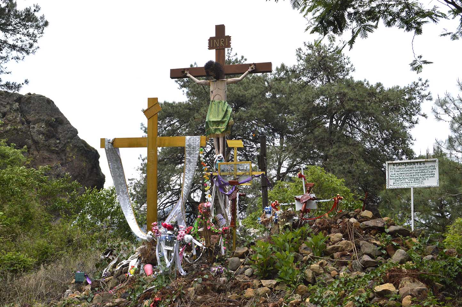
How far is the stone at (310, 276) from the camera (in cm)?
625.4
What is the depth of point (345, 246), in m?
6.949
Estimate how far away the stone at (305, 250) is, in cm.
706.1
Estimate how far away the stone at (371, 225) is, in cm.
739.5
